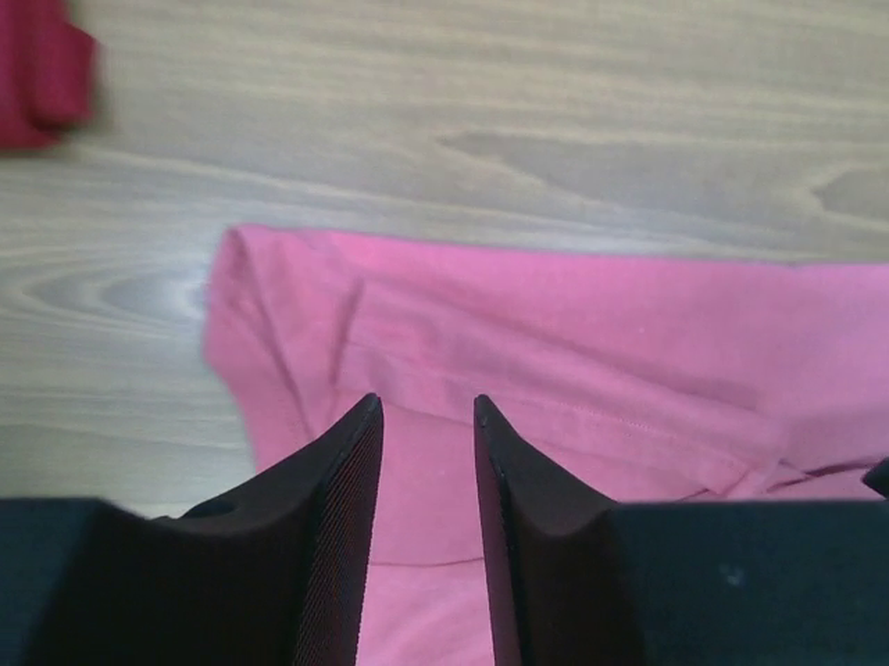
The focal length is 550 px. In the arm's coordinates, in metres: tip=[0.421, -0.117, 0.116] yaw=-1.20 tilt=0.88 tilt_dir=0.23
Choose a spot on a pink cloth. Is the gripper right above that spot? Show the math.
Pink cloth: at (674, 380)
Spot straight below the gripper: (399, 380)
Gap right in the image ~ 0.129 m
Gap up in the image ~ -0.002 m
Image right, in the arm's axes = (cos(yaw), sin(yaw)) = (cos(-1.20), sin(-1.20)) = (0.362, -0.932)
Image up, in the arm's axes = (-sin(yaw), cos(yaw)) = (0.932, 0.362)
Move = gap right * image right + gap up * image up = 0.129 * (0.362, -0.932) + (-0.002) * (0.932, 0.362) = (0.045, -0.121) m
Goal = tip + move = (0.421, -0.117) + (0.045, -0.121) = (0.466, -0.238) m
Length of the move = sqrt(0.045**2 + (-0.121)**2) = 0.129 m
Lined up (within 0.02 m)? 0.129 >= 0.02, so no
